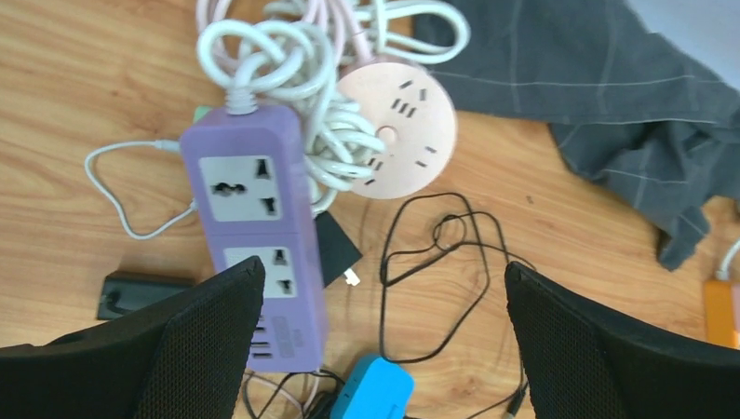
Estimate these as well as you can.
Prompt: Give a pixel on the blue adapter, and its distance along the optical axis in m.
Response: 373,394, 0.302 meters

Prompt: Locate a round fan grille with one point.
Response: No round fan grille visible.

Prompt: Pixel 114,42 is how far from the camera?
Response: 0.269 meters.

Prompt: The round pink socket is how far from the camera?
Response: 0.286 meters.

